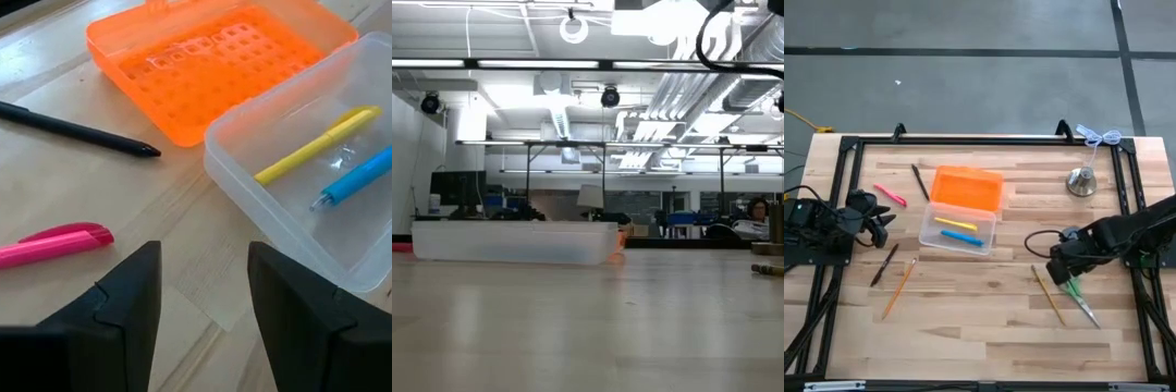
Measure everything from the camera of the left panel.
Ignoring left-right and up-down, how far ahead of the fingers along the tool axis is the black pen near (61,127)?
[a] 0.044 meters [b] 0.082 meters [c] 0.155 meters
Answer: c
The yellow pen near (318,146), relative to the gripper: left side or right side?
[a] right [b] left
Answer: a
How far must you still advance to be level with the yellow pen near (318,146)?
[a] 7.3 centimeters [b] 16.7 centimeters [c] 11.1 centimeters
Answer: b
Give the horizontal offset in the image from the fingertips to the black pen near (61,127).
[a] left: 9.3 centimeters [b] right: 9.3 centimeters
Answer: a
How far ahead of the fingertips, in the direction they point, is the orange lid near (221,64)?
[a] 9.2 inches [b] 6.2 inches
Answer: a
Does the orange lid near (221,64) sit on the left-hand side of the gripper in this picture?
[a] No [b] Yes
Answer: a
